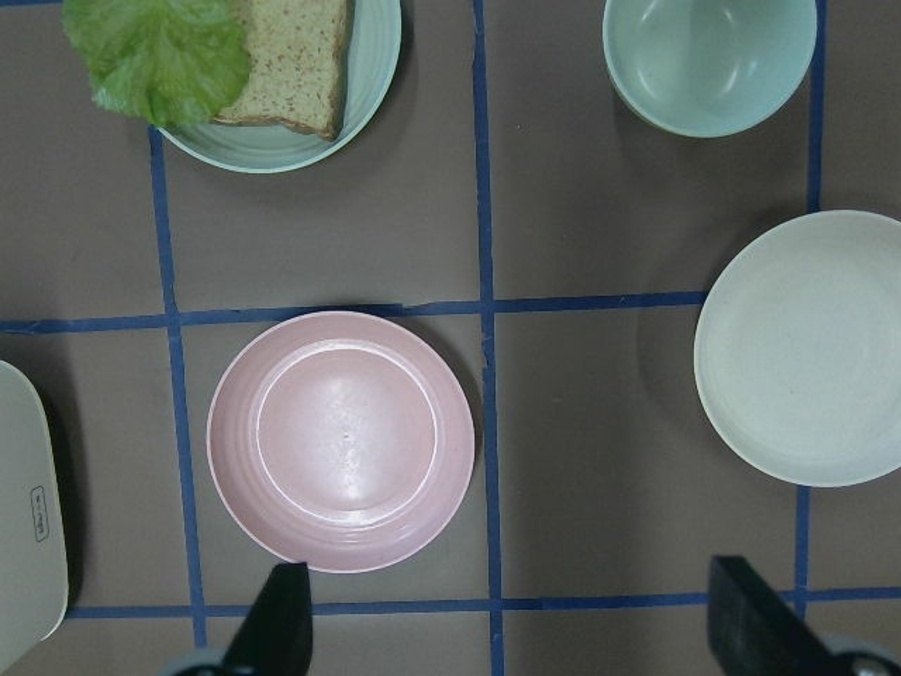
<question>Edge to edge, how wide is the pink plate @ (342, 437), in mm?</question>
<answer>206 millimetres</answer>
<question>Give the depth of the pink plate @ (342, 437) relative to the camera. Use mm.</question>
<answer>512 millimetres</answer>
